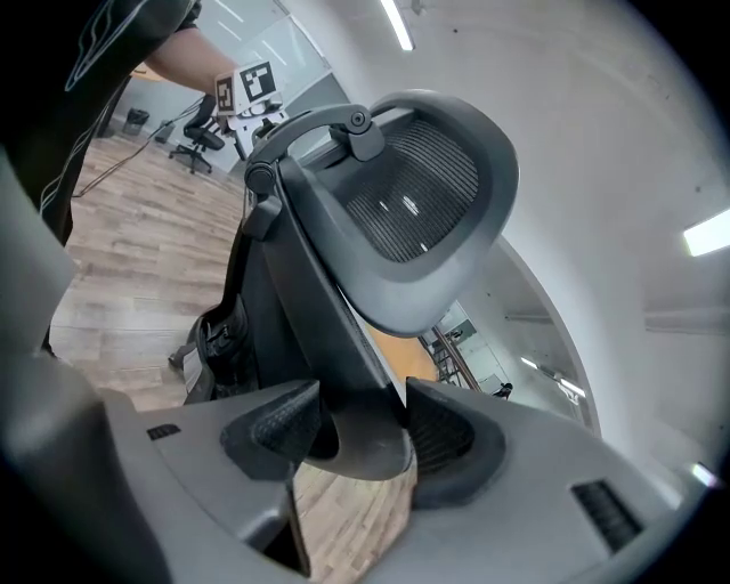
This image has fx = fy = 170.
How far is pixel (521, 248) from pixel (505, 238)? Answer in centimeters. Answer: Around 20.6 centimeters, point to point.
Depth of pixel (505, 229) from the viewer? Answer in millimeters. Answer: Depth: 1537 millimeters.
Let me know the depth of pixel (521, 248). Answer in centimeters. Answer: Estimated at 145.1 centimeters.
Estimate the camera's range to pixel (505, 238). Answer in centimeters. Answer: Its depth is about 152.7 centimeters.
